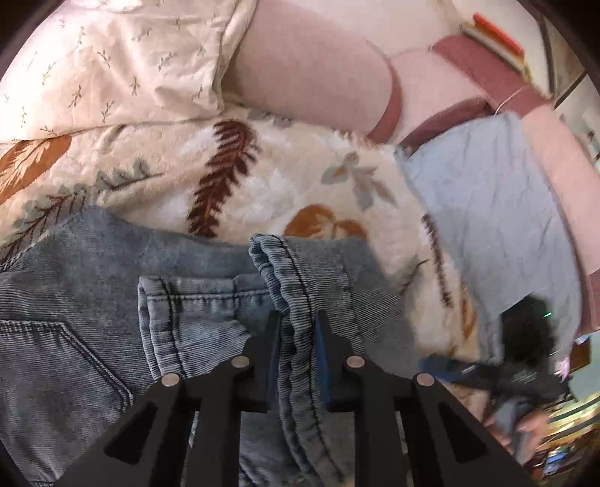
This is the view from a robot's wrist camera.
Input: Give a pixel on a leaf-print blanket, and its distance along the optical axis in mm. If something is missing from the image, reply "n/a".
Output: (262, 175), 238 mm
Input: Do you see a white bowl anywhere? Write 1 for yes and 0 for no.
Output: 0
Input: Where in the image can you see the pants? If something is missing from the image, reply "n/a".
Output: (300, 299)
